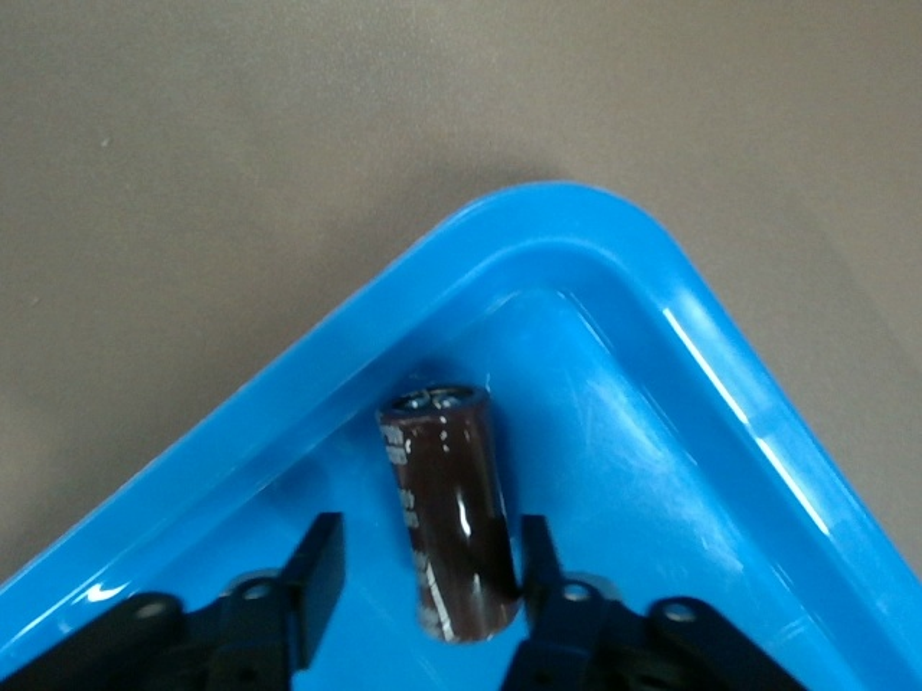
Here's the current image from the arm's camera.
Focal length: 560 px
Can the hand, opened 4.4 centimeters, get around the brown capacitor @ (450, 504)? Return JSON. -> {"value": true}
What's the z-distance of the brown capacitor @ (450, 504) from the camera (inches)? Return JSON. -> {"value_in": 5.2}
